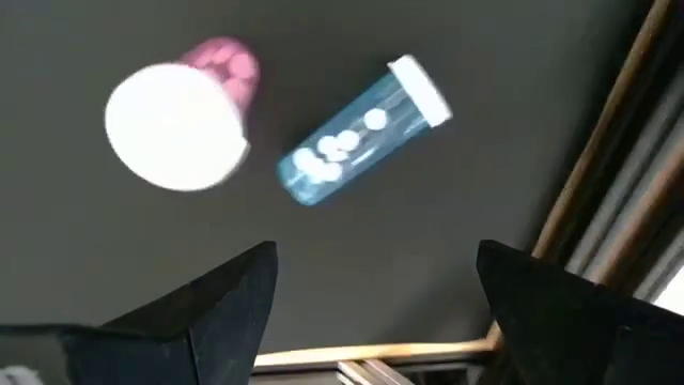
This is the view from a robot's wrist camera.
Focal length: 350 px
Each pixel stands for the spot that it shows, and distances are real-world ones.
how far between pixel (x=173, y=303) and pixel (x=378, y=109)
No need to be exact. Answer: approx. 93 mm
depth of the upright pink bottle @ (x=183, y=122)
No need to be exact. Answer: approx. 76 mm
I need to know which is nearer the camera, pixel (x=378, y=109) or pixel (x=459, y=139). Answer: pixel (x=378, y=109)
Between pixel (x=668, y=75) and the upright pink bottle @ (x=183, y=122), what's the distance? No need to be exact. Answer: approx. 173 mm
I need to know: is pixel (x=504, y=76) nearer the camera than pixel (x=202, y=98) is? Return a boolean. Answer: false
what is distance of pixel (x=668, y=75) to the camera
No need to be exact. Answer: approx. 133 mm
